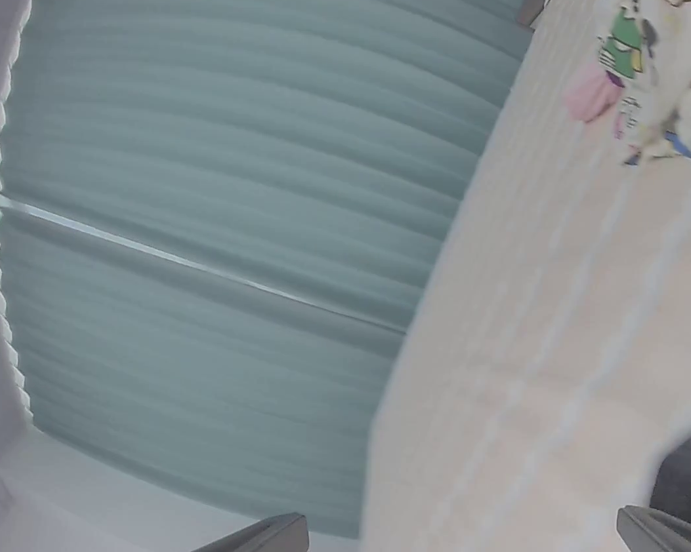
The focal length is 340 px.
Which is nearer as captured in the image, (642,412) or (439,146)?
(642,412)

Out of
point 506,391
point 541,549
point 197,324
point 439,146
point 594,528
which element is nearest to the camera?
point 594,528

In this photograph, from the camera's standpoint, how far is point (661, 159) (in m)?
0.171

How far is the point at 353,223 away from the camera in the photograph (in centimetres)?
139.6

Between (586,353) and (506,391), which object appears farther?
(506,391)

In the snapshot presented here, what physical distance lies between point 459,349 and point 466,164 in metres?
0.986

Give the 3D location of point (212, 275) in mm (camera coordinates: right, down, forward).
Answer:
(-593, -17, 1555)

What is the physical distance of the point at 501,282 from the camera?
0.410 meters

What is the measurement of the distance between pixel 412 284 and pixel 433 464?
1038 mm

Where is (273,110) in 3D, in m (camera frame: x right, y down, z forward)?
(-0.296, -0.635, 1.325)

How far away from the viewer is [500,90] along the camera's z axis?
1164 mm

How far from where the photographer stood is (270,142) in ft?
4.461

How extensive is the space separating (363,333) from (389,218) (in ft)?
1.688

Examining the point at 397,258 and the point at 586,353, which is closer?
the point at 586,353

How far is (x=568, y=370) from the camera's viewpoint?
20.5 cm

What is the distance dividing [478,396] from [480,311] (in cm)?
14.0

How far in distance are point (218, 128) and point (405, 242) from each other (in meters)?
0.886

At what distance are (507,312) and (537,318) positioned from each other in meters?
0.077

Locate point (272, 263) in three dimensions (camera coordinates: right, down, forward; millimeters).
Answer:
(-307, -57, 1494)

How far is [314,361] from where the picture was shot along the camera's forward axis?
160.7 cm

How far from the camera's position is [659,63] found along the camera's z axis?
0.116 meters

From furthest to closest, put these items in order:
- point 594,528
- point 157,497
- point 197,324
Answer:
point 157,497, point 197,324, point 594,528

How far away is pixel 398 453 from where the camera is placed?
0.675 metres
